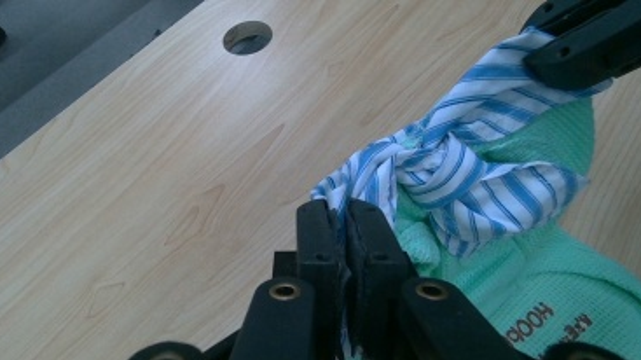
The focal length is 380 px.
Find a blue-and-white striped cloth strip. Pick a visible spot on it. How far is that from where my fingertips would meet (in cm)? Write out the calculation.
Where the fingertips would meet: at (331, 231), depth ≈ 11.2 cm
Blue-and-white striped cloth strip: at (460, 165), depth ≈ 10.1 cm
Forward = object depth − fingertip depth = 10.1 − 11.2 = -1.1 cm
Right of the fingertips ≈ 3.4 cm
Down from the fingertips ≈ -1.8 cm
Distance = √(forward² + right² + down²) = √((-1.1)² + 3.4² + (-1.8)²) = 4.0 cm
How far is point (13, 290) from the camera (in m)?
0.267
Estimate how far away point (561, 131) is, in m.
0.124
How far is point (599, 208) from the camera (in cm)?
24.3
